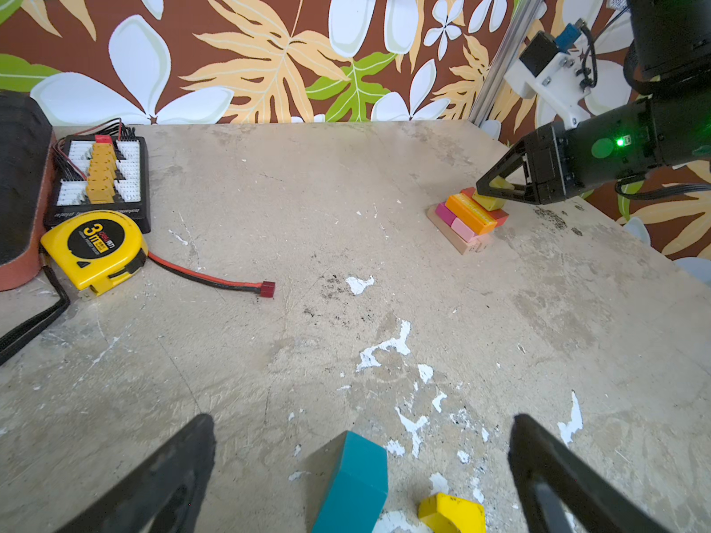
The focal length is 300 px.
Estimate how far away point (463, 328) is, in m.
0.29
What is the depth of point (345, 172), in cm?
43.5
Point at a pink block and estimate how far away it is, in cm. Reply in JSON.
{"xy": [442, 212], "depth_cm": 38.2}
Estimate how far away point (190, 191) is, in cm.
32.7
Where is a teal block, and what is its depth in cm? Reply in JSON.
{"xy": [356, 495], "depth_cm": 16.3}
